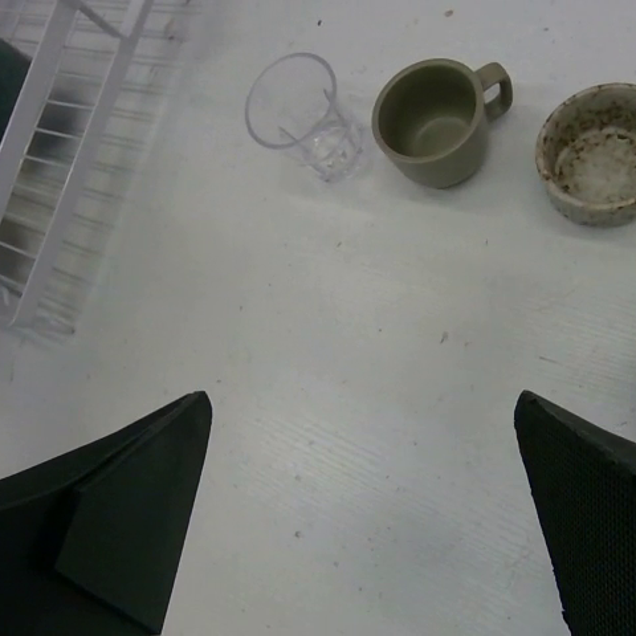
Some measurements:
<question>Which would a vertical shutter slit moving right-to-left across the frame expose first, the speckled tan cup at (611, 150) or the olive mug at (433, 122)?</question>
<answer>the speckled tan cup</answer>
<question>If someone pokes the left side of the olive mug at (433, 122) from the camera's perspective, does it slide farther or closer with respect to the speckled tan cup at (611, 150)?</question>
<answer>closer</answer>
